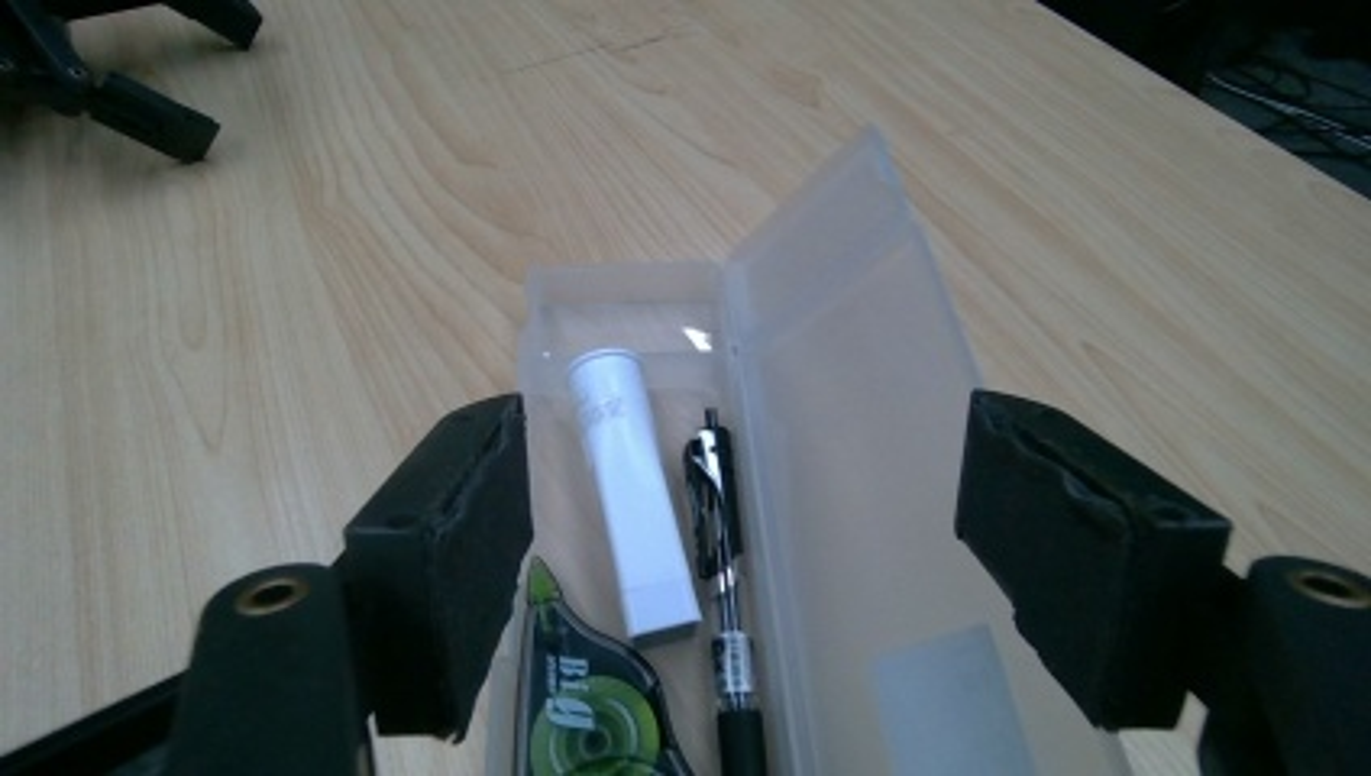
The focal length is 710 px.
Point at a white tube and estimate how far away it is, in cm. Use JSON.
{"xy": [628, 486], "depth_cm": 20.2}
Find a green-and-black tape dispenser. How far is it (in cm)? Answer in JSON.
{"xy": [586, 706], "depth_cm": 17.3}
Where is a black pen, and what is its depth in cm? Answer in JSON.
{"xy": [722, 560], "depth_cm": 20.0}
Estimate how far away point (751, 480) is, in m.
0.217
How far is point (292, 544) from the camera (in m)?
0.211
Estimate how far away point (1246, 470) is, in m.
0.237
